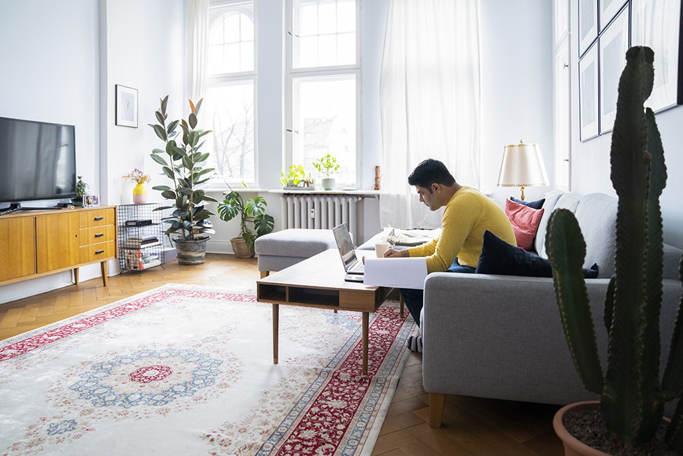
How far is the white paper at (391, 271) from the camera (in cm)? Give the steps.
Opposite edges: (364, 271), (427, 273)
True size ~ 28.1 cm
Size in pixels = sqrt((427 - 364)**2 + (273 - 271)**2) = 63 px
Focal length ~ 470 px
Depth = focal length * true size / size in pixels = 470 * 28.1 / 63 = 209.6 cm
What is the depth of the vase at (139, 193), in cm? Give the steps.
Opposite edges: (139, 184), (139, 204)
True size ~ 21.2 cm
Size in pixels = 204 - 184 = 20 px
Depth = focal length * true size / size in pixels = 470 * 21.2 / 20 = 498.2 cm
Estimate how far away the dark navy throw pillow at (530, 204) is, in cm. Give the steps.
Opposite edges: (509, 199), (544, 201)
True size ~ 26.6 cm
Size in pixels = sqrt((544 - 509)**2 + (201 - 199)**2) = 35 px
Depth = focal length * true size / size in pixels = 470 * 26.6 / 35 = 357.2 cm
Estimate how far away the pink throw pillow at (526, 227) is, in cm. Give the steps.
Opposite edges: (529, 206), (518, 247)
True size ~ 28.9 cm
Size in pixels = sqrt((529 - 518)**2 + (247 - 206)**2) = 42 px
Depth = focal length * true size / size in pixels = 470 * 28.9 / 42 = 323.4 cm
